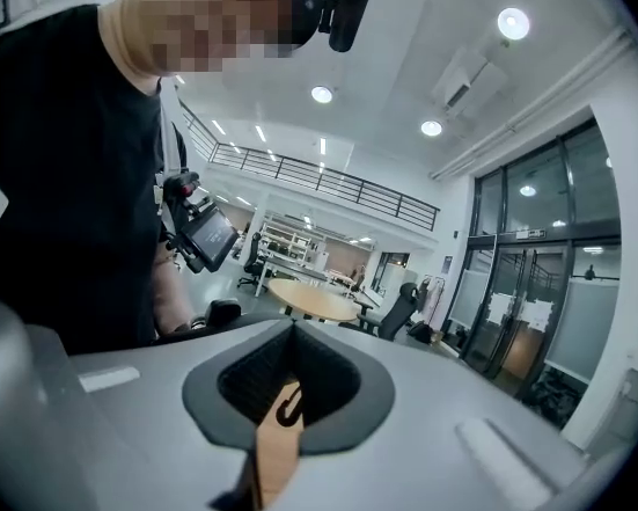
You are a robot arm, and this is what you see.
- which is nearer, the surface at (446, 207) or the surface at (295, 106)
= surface at (295, 106)
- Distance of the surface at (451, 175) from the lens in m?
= 3.77
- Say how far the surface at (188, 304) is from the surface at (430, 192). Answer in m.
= 5.47
